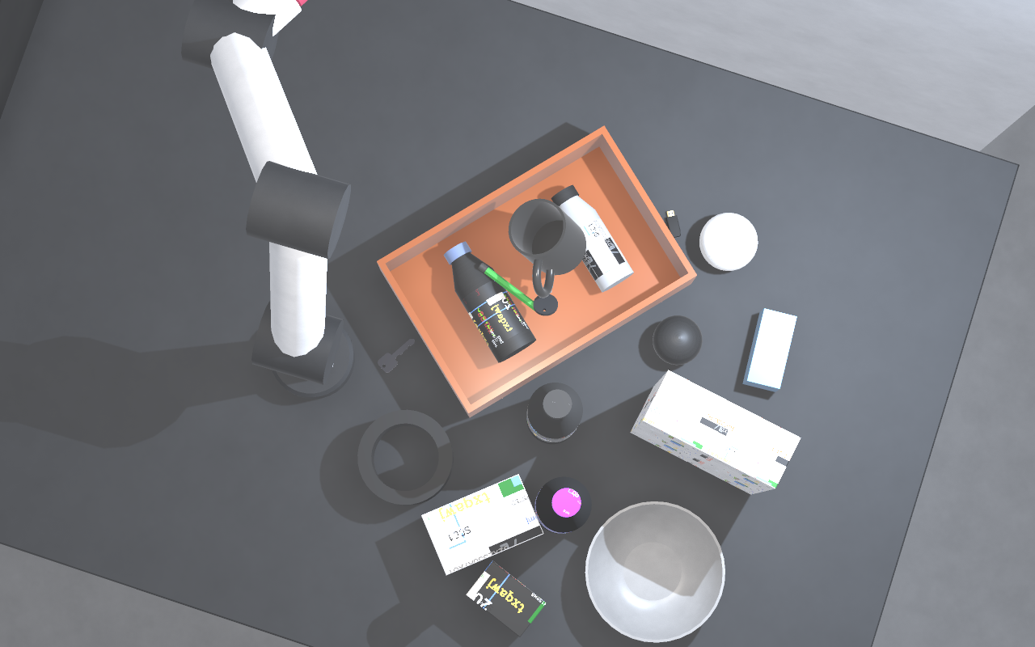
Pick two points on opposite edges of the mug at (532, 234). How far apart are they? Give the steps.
True size: about 9.1 cm
Edge pixels: (512, 215), (569, 271)
Size in pixels = sqrt((569 - 512)^2 + (271 - 215)^2) = 80 px
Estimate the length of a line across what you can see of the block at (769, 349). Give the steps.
True size: about 8.8 cm
Edge pixels: (761, 387), (778, 312)
Size in pixels = sqrt((778 - 761)^2 + (387 - 312)^2) = 77 px
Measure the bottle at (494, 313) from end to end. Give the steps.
True size: about 14.2 cm
Edge pixels: (454, 246), (518, 352)
Size in pixels = sqrt((518 - 454)^2 + (352 - 246)^2) = 124 px
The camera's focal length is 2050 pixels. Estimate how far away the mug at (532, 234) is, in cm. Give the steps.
Distance = focal length * true size / size in pixels = 2050 * 9.1 / 80 = 233.2 cm
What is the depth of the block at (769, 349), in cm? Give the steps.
Distance = focal length * true size / size in pixels = 2050 * 8.8 / 77 = 234.3 cm
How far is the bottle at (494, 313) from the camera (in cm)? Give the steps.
Distance = focal length * true size / size in pixels = 2050 * 14.2 / 124 = 234.8 cm
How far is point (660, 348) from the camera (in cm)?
232.0
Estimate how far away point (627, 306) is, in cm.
236.6
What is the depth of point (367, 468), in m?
2.299
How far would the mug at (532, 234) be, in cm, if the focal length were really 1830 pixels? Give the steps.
Distance = focal length * true size / size in pixels = 1830 * 9.1 / 80 = 208.2 cm
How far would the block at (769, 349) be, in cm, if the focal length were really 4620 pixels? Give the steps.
Distance = focal length * true size / size in pixels = 4620 * 8.8 / 77 = 528.0 cm
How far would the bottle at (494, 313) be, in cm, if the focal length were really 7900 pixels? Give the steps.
Distance = focal length * true size / size in pixels = 7900 * 14.2 / 124 = 904.7 cm
